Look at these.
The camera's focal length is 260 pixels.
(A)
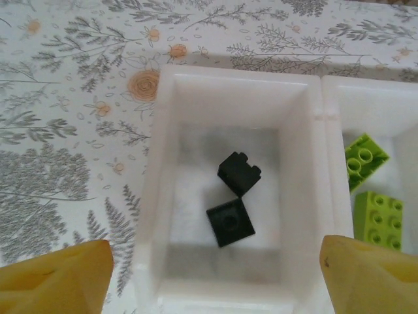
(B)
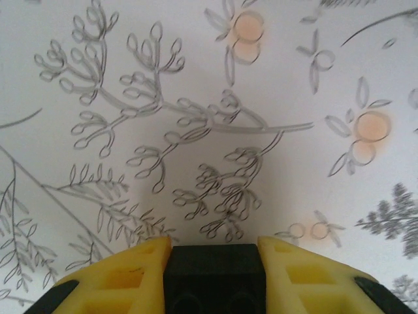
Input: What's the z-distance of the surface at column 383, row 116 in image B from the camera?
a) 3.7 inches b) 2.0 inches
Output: a
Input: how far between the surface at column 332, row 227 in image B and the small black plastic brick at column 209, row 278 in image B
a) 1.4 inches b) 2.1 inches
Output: b
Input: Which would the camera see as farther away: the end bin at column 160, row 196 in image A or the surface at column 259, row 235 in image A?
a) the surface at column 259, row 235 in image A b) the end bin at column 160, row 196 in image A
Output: a
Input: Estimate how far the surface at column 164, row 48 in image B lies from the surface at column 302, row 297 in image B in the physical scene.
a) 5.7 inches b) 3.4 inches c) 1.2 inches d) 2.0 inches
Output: b
